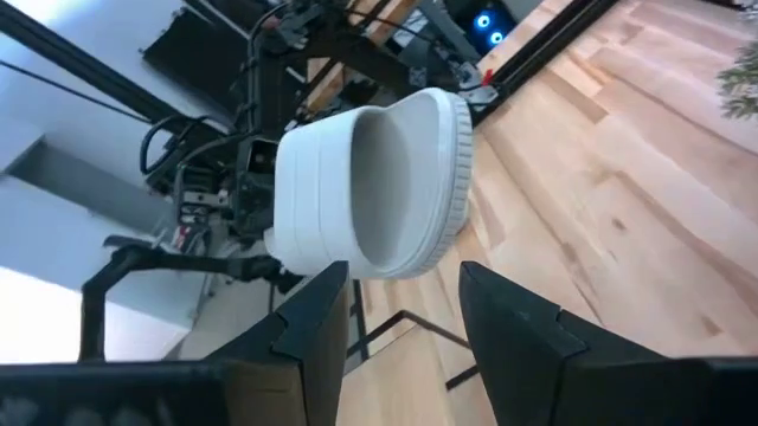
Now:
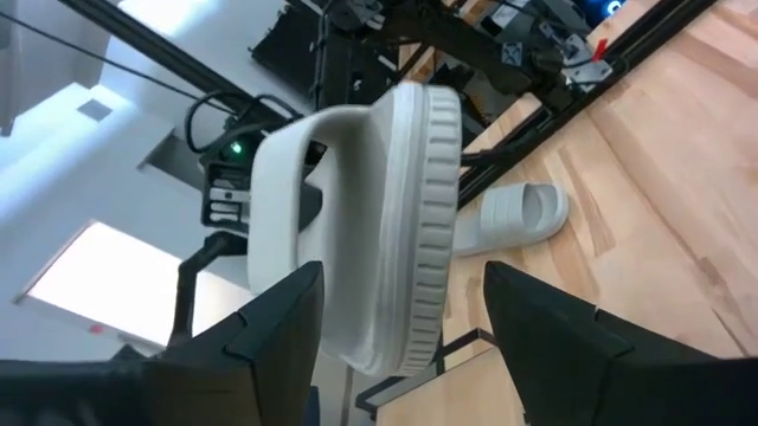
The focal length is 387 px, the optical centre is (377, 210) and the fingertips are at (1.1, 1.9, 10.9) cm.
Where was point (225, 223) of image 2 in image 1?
[192, 224]
